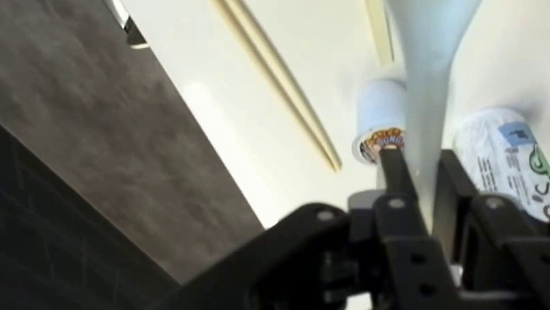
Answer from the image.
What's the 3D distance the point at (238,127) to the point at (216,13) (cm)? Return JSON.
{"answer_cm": 11.1}
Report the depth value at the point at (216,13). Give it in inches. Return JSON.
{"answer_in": 11.9}
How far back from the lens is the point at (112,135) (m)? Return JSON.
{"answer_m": 1.930}
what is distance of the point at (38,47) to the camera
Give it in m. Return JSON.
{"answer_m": 1.573}
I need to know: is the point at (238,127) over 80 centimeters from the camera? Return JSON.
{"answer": false}
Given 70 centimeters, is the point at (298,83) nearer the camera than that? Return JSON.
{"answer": true}
